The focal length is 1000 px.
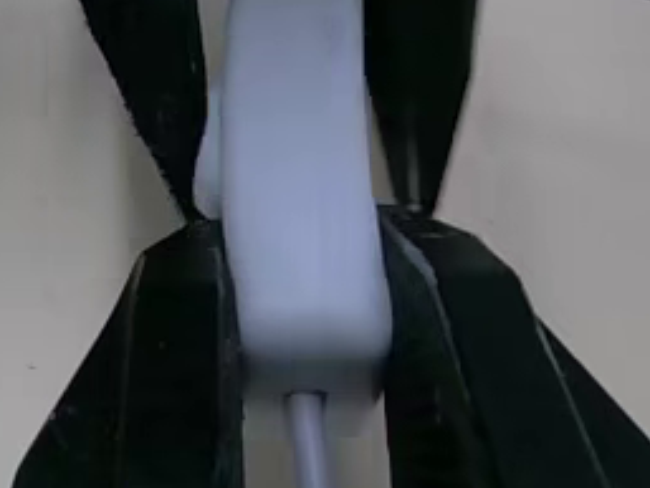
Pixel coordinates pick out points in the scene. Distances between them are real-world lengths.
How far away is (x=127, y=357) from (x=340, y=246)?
0.022 meters

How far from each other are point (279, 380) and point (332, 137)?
2.3 centimetres

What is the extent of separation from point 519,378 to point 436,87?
57 millimetres

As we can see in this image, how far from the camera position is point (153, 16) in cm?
12.5

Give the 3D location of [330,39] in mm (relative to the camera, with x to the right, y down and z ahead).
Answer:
(0, -21, 99)

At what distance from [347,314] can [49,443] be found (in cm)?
2.7

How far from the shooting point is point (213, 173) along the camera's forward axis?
10.4 centimetres

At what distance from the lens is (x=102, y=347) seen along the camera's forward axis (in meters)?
0.074

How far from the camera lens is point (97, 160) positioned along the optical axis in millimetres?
188

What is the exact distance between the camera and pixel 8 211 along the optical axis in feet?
0.583

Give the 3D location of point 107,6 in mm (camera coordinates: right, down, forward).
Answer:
(-28, -31, 125)

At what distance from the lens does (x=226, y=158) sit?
0.093 metres

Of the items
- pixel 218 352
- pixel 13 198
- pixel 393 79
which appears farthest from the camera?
pixel 13 198

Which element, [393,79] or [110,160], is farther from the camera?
[110,160]

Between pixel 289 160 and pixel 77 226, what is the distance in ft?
0.323

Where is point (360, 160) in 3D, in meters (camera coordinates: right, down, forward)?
(0.003, -0.008, 0.091)

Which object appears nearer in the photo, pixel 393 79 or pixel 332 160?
pixel 332 160

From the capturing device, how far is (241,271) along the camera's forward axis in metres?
0.085

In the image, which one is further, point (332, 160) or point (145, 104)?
point (145, 104)

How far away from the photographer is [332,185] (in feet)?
0.293

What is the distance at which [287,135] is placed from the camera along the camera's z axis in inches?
3.63

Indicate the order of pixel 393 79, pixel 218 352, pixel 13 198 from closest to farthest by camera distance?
1. pixel 218 352
2. pixel 393 79
3. pixel 13 198
